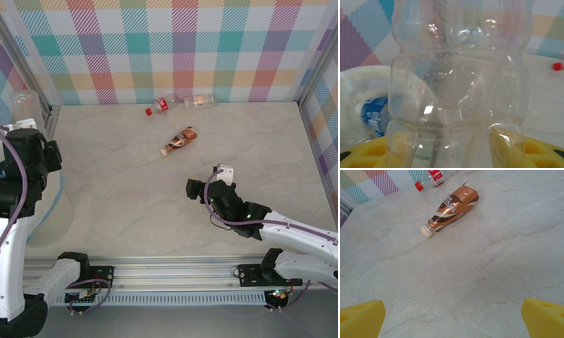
| point 558,81 vs point 362,43 closest | point 362,43 |
| point 385,126 distance from viewpoint (cm) | 23 |
| point 358,89 depth (from camera) (cm) | 26 |
| depth at point 541,11 (cm) | 48 |
| point 539,119 z distance from camera (cm) | 45 |
